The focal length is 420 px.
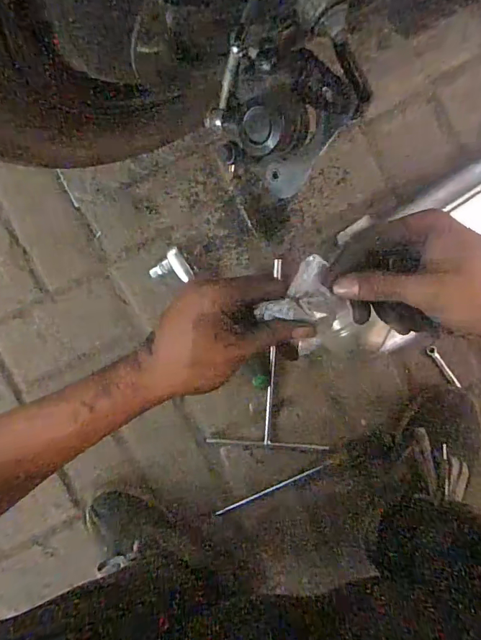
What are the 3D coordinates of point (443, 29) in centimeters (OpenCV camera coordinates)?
(28.5, -40.8, 59.1)

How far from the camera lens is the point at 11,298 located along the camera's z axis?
64.1 centimetres

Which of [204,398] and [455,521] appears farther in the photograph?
[204,398]

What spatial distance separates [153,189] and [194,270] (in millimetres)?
131

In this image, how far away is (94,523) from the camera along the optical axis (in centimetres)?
63.9

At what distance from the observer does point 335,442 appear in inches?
24.90

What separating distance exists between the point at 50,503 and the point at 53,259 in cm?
38.1

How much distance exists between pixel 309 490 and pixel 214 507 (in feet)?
0.483

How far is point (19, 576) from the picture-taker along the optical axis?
0.645 meters

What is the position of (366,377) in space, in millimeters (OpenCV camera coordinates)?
(187, 86, 628)

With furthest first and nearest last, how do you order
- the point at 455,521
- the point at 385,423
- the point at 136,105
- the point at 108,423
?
the point at 385,423 → the point at 455,521 → the point at 136,105 → the point at 108,423

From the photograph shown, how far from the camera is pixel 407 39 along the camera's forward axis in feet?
1.944

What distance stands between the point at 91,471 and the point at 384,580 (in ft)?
1.458

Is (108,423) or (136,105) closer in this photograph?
(108,423)

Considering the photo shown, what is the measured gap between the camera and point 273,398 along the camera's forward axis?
653 millimetres

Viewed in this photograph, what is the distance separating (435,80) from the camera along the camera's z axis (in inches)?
24.23

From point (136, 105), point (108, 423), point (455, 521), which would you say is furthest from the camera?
point (455, 521)

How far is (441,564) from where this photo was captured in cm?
53.4

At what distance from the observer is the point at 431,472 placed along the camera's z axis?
55.7 centimetres

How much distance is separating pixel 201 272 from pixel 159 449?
0.282m

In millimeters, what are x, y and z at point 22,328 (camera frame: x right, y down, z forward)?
(-331, 14, 643)

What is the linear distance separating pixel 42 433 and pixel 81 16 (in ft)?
1.018

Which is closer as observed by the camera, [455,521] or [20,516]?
[455,521]
